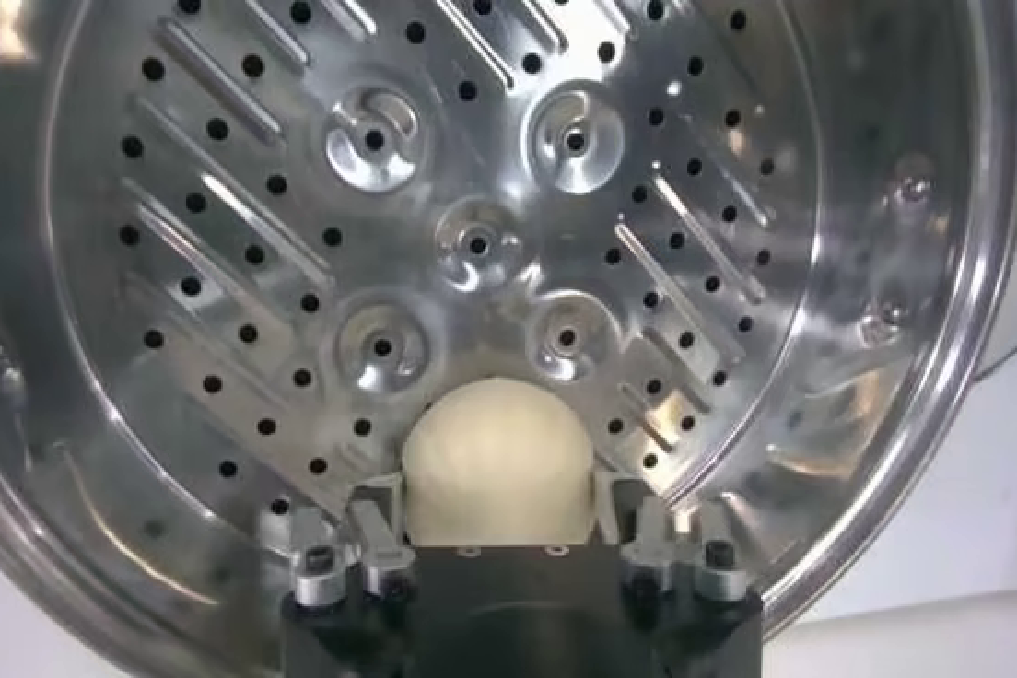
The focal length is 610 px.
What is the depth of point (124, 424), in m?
0.232
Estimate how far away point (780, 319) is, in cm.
24.7
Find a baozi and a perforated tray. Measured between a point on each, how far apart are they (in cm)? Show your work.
Baozi: at (496, 461), depth: about 23.1 cm
Perforated tray: at (153, 277), depth: about 20.7 cm
Offset in the image plane: about 13.5 cm
Depth offset = 23.1 - 20.7 = 2.4 cm
Total distance = sqrt(offset in the image plane^2 + depth offset^2) = sqrt(13.5^2 + 2.4^2) = 13.7 cm
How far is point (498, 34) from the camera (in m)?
0.207
